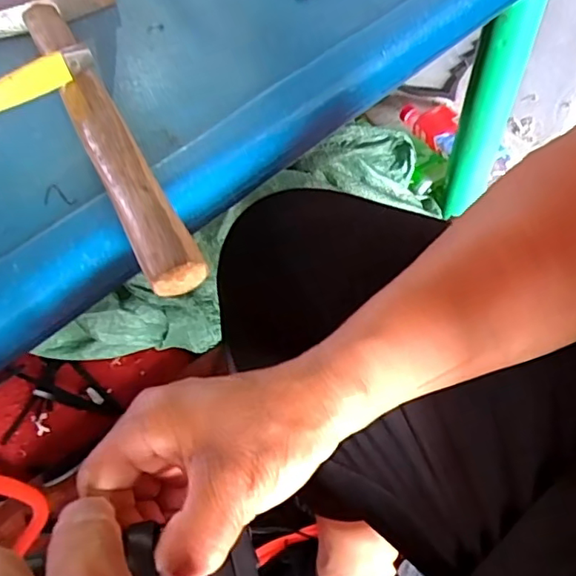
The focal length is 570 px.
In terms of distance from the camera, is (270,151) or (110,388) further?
(110,388)

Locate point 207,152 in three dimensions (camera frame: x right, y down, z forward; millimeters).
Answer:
(-44, -74, 318)

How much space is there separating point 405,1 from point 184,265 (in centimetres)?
27.1

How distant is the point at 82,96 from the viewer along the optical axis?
12.61 inches

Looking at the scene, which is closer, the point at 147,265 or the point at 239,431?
the point at 239,431

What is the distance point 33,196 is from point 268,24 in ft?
0.653

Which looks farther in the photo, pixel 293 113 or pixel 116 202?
pixel 293 113

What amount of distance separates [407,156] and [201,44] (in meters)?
0.510

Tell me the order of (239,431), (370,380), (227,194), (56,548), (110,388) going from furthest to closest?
1. (110,388)
2. (227,194)
3. (370,380)
4. (239,431)
5. (56,548)

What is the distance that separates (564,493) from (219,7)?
37.0 cm

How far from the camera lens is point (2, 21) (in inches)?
15.10

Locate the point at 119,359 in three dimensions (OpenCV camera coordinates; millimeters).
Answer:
(-242, 104, 816)

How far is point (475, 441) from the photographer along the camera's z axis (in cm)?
27.2

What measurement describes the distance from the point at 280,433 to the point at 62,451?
2.178 ft

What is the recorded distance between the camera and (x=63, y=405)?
0.778 meters

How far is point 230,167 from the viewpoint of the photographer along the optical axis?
317 mm

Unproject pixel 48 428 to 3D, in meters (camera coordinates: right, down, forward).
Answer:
(-0.325, 0.191, 0.766)

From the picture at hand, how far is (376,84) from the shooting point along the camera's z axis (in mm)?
371

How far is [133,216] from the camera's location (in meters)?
0.261

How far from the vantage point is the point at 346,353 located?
8.95 inches

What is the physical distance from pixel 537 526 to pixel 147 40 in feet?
1.201

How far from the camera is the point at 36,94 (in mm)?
317

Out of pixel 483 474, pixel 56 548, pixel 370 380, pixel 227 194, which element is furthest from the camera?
pixel 227 194
